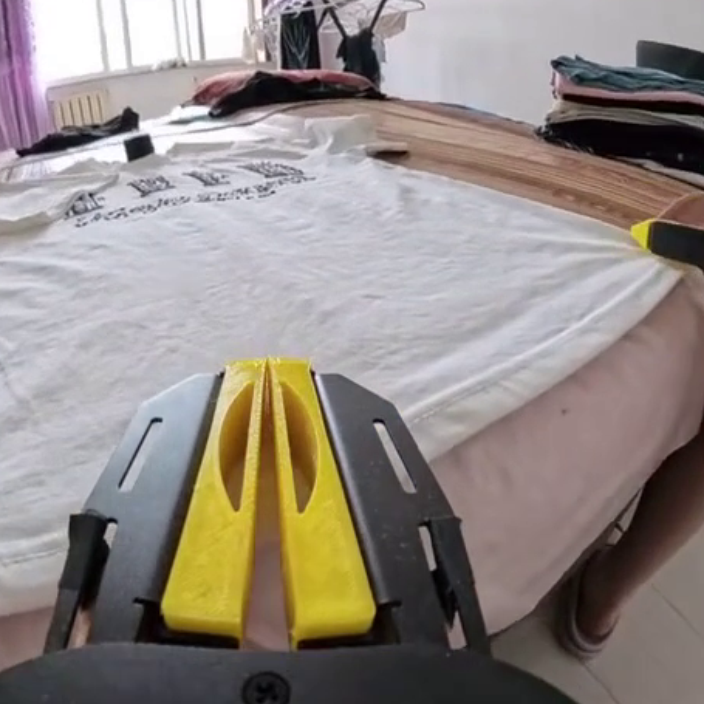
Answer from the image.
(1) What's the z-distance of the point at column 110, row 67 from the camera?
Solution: 212.2 inches
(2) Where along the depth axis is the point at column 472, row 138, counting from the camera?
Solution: 48.1 inches
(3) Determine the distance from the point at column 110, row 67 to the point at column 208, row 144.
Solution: 261.6 inches
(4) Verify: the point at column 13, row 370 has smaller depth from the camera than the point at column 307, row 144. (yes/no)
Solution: yes
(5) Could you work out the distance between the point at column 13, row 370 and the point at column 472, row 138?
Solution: 51.7 inches
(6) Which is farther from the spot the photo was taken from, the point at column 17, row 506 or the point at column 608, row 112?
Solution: the point at column 608, row 112
